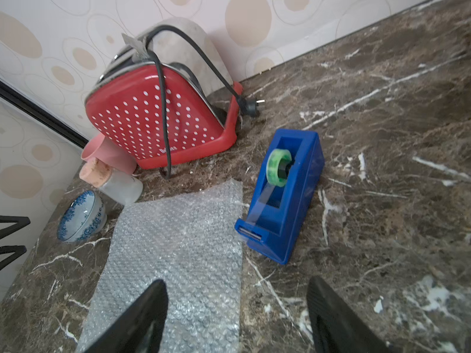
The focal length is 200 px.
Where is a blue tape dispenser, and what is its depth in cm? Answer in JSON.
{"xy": [291, 194], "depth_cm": 22.8}
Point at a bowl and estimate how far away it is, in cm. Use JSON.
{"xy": [89, 223], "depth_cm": 42.2}
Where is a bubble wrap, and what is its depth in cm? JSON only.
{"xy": [176, 241], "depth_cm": 34.9}
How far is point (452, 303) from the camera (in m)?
0.172
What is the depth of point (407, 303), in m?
0.184
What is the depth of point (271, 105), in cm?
41.4
